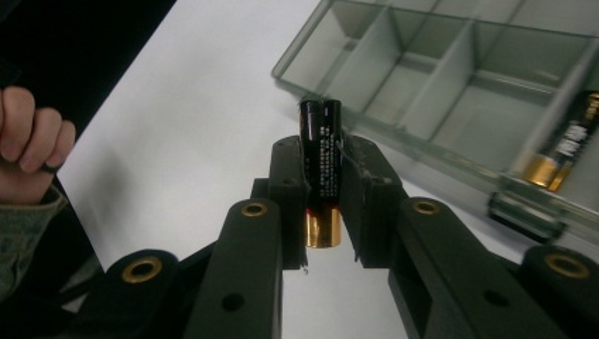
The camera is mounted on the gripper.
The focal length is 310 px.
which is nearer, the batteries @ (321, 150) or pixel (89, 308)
Pixel (89, 308), by the look of it.
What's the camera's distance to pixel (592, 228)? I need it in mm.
The camera is 102 mm from pixel (592, 228).
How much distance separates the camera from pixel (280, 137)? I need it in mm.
I'd say 234 mm.
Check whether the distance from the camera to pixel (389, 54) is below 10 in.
Yes
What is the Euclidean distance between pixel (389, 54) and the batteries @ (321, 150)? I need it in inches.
Approximately 5.0 in.
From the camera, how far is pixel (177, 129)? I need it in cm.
Roughly 30.7 cm.
